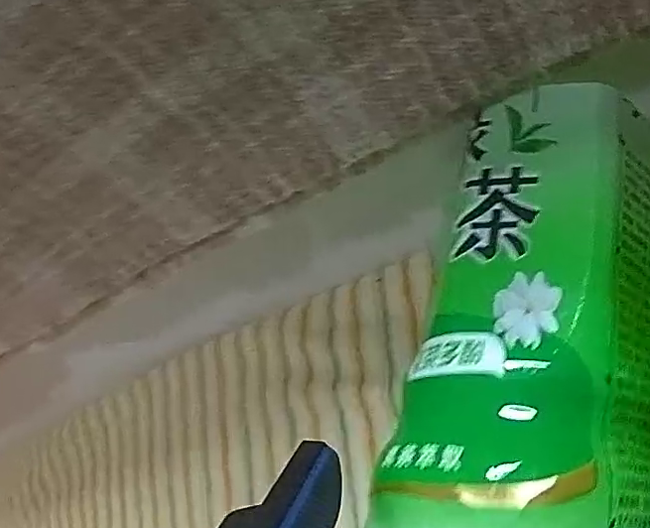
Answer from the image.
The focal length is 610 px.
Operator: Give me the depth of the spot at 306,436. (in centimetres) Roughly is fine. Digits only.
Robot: 19
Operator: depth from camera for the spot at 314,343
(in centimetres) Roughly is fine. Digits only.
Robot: 21
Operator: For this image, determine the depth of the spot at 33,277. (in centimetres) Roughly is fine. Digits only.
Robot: 19
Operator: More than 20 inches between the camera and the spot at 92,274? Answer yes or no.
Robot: No.
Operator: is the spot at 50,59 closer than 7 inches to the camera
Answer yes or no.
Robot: Yes.
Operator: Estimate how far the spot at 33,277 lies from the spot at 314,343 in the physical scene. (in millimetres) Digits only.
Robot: 100
